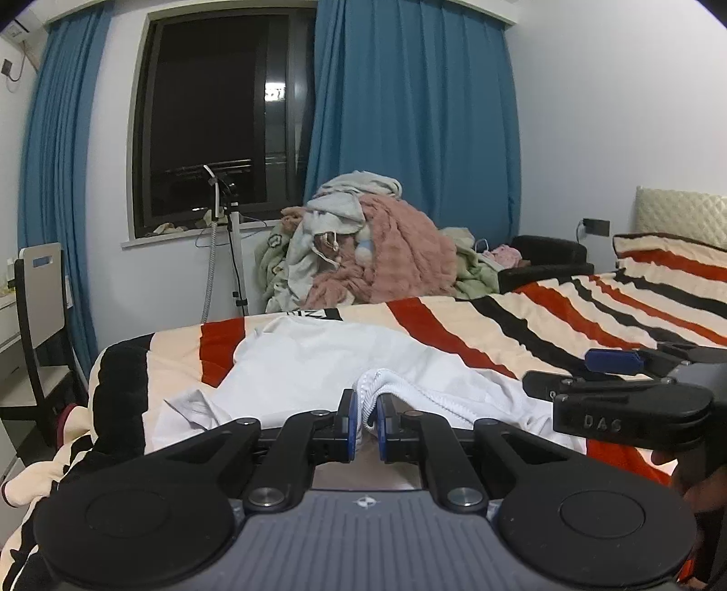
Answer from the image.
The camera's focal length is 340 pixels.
**Is the point at (472, 203) nearer the camera than the white cotton garment seen at (318, 364), or is it the reverse? Answer in JSON.**
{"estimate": "white cotton garment seen at (318, 364)"}

**The point at (365, 79) — depth (centimeters)? Answer in JSON.**
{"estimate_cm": 159}

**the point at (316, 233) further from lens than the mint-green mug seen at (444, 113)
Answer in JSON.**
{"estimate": null}

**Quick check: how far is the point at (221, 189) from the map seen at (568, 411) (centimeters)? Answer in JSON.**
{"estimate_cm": null}

